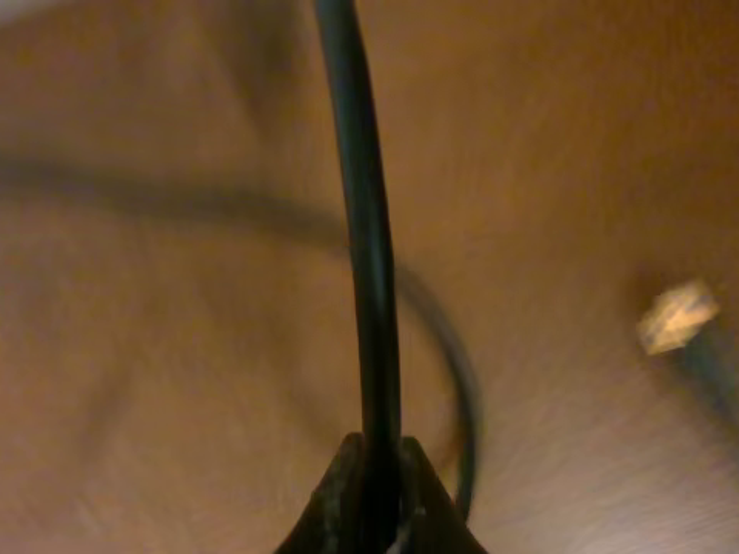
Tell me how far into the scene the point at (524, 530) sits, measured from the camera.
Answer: 6.5 in
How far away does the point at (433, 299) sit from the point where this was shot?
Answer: 7.0 in
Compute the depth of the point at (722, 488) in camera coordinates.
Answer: 6.4 in
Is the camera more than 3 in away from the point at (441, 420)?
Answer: yes
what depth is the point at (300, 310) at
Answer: 7.1 in
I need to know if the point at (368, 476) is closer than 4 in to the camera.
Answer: yes
